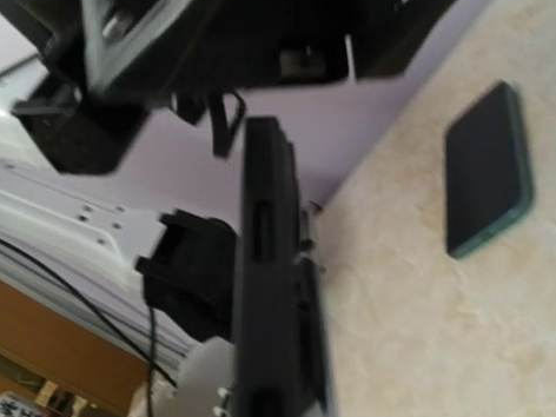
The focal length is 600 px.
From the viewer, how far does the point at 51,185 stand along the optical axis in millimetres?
497

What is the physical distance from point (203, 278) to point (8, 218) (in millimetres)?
176

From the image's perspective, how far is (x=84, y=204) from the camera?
0.492 metres

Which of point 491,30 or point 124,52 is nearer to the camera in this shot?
point 124,52

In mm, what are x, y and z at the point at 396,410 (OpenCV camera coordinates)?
(73, 124, 357)

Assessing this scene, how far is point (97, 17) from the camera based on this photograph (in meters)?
0.180

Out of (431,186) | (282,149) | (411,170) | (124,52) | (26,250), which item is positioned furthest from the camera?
(26,250)

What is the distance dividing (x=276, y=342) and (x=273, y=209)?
0.101 ft

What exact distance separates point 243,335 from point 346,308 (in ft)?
1.405

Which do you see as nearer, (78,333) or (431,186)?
(431,186)

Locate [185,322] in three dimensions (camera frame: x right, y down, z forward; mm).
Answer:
(-76, 94, 488)

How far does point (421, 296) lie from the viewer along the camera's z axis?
407mm

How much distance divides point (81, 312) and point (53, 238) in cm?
30.8

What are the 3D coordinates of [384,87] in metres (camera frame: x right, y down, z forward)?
(0.118, -0.133, 0.654)

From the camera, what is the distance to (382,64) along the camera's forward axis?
23.4 centimetres

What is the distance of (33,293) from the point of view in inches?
29.70

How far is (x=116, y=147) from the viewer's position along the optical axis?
332mm

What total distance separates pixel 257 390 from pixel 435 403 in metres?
0.293

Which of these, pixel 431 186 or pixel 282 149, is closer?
pixel 282 149

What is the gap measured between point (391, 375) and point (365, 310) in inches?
3.44

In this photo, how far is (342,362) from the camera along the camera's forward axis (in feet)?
1.471

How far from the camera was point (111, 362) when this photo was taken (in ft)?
5.575

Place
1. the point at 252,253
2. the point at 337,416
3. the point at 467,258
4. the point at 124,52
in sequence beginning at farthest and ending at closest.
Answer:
1. the point at 337,416
2. the point at 467,258
3. the point at 124,52
4. the point at 252,253
